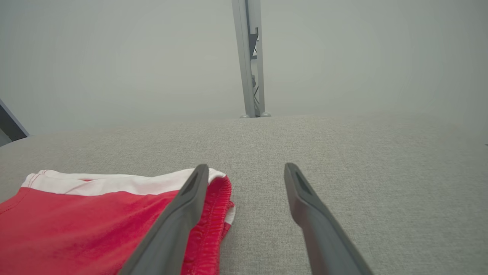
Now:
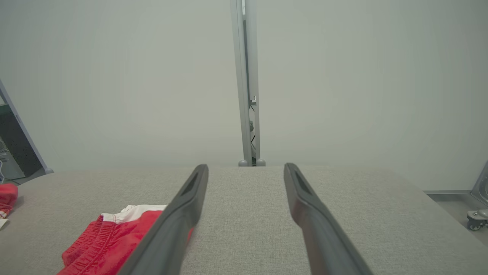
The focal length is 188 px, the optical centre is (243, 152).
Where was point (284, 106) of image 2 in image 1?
[295, 42]
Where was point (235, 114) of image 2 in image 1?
[233, 56]
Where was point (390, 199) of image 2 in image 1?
[445, 149]
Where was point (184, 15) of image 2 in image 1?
out of view
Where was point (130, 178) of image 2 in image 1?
[105, 136]
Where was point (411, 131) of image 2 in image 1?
[449, 72]
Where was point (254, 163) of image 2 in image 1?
[257, 116]
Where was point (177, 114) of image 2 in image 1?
[162, 59]
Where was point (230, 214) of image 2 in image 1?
[227, 175]
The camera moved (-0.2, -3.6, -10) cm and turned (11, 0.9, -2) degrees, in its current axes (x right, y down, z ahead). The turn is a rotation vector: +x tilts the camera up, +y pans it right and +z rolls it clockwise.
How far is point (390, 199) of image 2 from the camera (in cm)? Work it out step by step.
Match in image 1: (445, 149)
Lens distortion: too large to triangulate
Depth: about 34.9 cm
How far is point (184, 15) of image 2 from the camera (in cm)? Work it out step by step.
Match in image 1: out of view, so can't triangulate
Depth: about 59.0 cm
